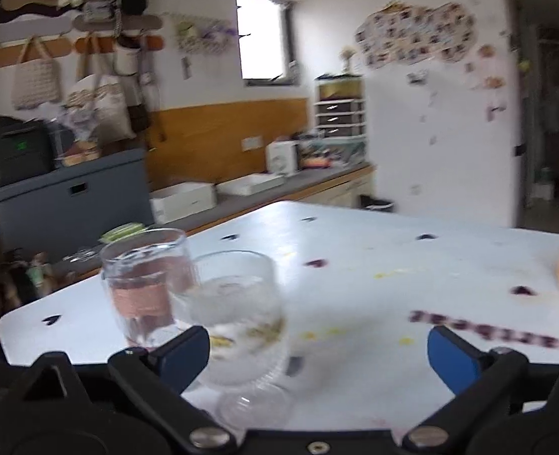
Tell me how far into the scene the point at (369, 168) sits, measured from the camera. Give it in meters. around 2.811m
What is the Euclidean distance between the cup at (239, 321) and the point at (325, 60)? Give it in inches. around 120.6in
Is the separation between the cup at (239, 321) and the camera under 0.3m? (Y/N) Y
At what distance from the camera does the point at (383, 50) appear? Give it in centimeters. around 254.4cm
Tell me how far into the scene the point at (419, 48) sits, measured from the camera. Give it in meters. around 2.357m
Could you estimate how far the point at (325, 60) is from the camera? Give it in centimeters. around 288.9cm
